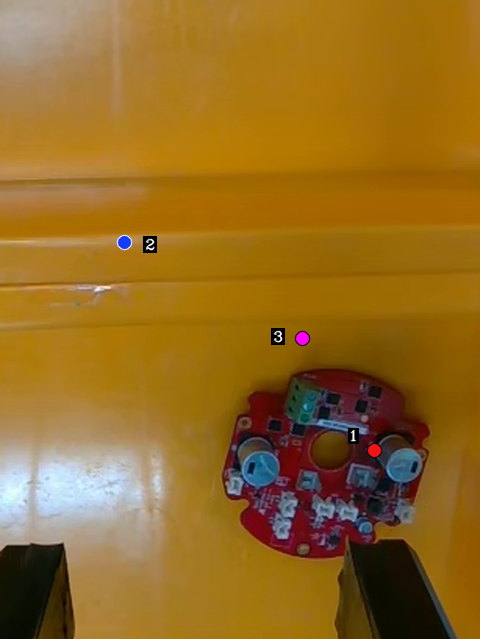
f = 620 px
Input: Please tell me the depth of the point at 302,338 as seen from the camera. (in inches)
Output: 10.6 inches
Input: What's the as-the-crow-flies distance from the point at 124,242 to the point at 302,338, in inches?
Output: 4.4 inches
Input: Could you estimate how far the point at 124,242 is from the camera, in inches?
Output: 7.1 inches
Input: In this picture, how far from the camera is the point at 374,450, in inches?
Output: 11.2 inches
